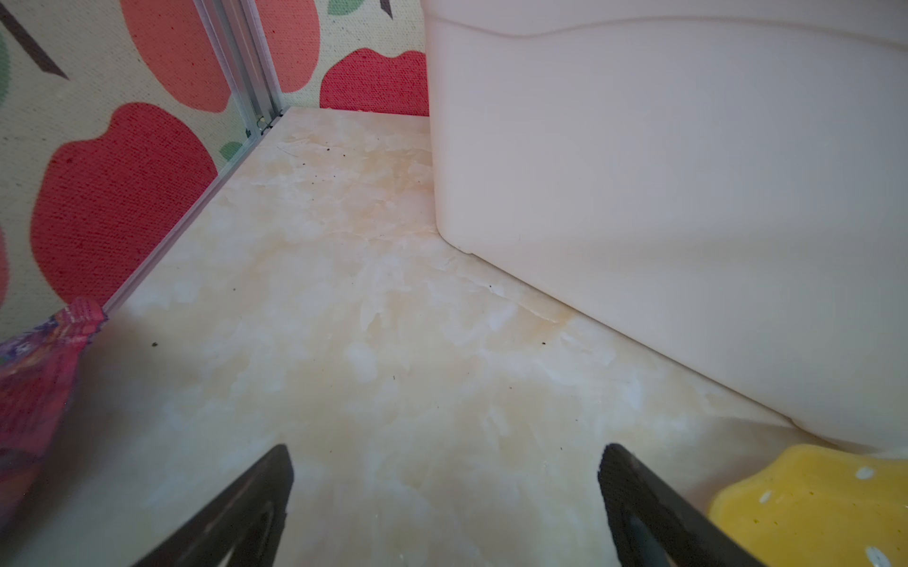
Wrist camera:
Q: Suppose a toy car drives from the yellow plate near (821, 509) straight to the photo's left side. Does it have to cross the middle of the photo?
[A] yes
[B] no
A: A
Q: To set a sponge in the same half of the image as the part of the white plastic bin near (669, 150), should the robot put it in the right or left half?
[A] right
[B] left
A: A
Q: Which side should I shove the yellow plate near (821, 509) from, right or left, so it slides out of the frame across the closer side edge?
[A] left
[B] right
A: A
